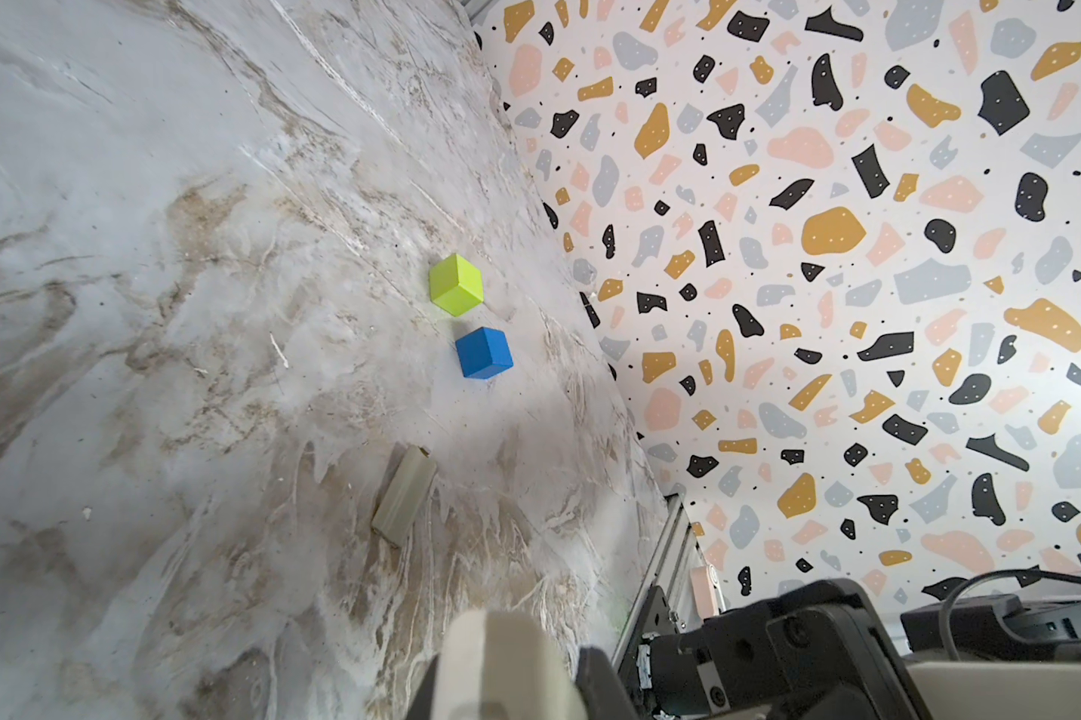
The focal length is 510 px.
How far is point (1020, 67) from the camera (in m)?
0.53
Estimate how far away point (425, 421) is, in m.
0.35
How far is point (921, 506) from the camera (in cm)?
64.3
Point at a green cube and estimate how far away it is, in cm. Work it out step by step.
Location: (454, 275)
Edge pixels: (432, 299), (479, 271)
Span in pixels = √((479 - 432)² + (299 - 271)²) = 55 px
True span ≈ 4.3 cm
Distance from the camera = focal length × true span / span in pixels = 510 × 4.3 / 55 = 39.9 cm
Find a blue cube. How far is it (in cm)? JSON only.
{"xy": [484, 350], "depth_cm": 39.1}
